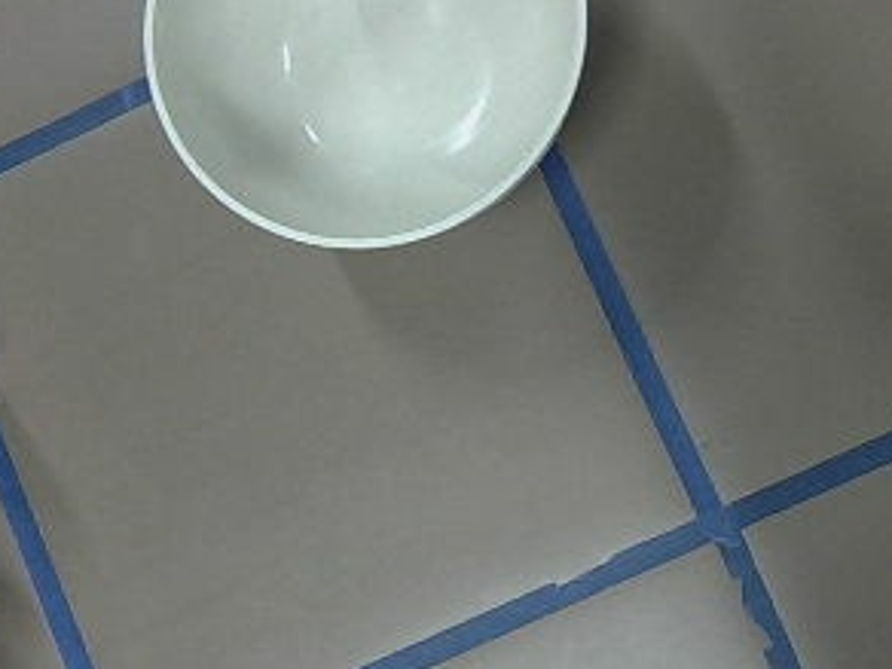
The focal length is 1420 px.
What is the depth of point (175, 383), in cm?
53.8
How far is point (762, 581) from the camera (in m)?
0.51
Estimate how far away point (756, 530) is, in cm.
50.8
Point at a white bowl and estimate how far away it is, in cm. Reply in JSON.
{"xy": [365, 7], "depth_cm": 53.2}
